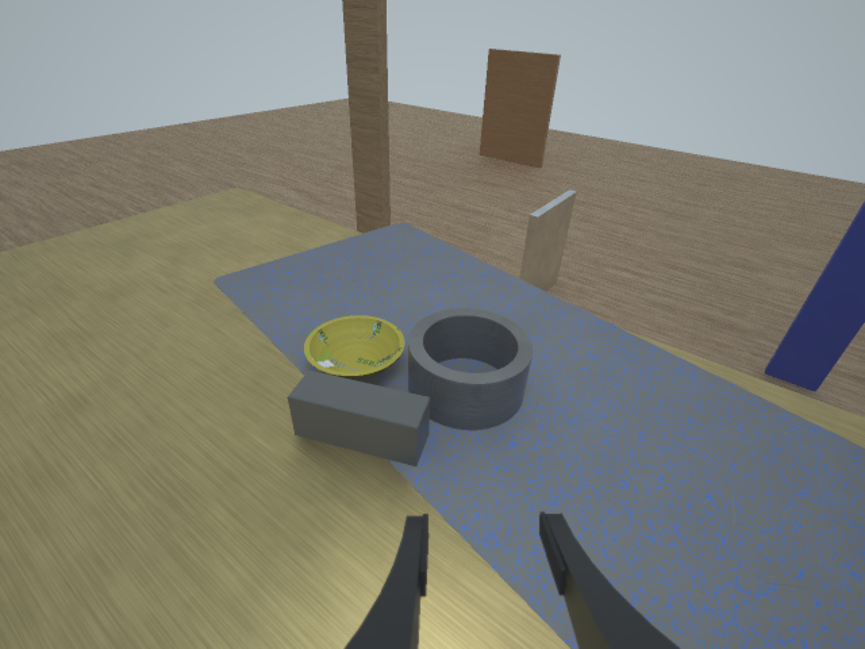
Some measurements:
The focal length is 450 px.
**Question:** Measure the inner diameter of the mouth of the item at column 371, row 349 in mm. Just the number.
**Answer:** 77

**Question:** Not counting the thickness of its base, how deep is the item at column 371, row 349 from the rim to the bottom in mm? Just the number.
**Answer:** 23

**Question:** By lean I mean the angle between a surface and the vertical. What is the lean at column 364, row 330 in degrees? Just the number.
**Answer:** 42

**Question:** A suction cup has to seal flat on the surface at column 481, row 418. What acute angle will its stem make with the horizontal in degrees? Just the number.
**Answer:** 0

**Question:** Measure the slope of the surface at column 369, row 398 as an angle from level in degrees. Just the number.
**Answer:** 0

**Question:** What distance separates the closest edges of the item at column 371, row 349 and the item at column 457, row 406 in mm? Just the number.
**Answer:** 7

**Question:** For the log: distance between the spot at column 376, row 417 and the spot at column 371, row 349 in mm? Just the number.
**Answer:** 123

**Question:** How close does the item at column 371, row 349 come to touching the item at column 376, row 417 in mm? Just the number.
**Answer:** 15

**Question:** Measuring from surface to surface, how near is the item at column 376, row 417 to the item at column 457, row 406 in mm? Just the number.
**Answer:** 15

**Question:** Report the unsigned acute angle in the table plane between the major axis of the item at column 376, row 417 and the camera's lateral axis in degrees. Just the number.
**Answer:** 16

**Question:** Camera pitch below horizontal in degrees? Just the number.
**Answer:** 35

